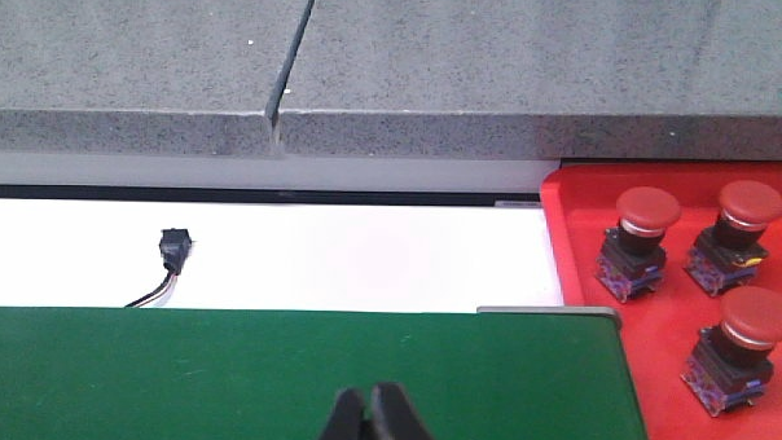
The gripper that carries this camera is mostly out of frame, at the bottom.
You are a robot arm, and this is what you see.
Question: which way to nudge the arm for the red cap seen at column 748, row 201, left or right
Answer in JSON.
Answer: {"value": "right"}

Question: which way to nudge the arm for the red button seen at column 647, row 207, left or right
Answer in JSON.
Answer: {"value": "right"}

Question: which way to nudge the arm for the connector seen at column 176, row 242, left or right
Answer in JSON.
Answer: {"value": "left"}

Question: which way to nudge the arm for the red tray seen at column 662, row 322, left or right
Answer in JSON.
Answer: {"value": "right"}

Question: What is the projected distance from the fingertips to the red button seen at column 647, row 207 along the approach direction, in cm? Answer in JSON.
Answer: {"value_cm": 29.1}

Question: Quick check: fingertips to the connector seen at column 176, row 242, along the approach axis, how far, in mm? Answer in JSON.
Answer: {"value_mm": 366}

